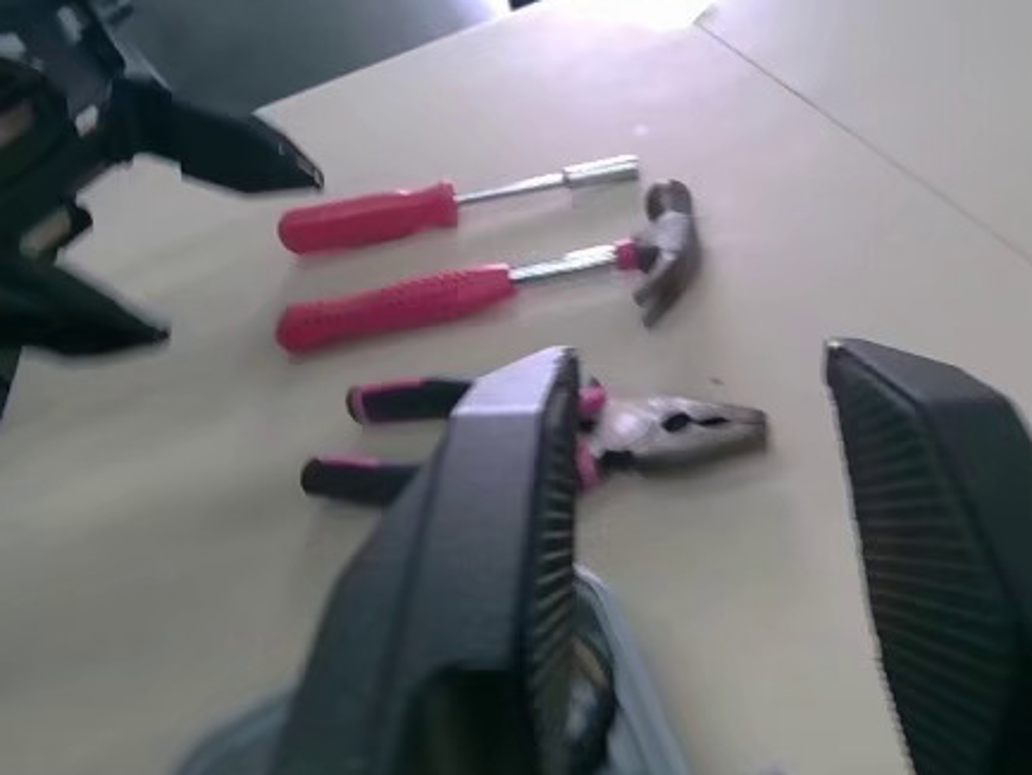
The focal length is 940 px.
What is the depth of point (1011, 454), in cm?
7.1
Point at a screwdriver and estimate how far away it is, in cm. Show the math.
Pixel: (375, 218)
Edges: (280, 237), (638, 168)
Apparent size = sqrt((638 - 280)**2 + (237 - 168)**2) = 365 px
Real size ~ 17.1 cm
Distance = focal length * real size / apparent size = 940 * 17.1 / 365 = 44.0 cm
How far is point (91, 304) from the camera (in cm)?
22.4
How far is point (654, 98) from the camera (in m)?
0.499
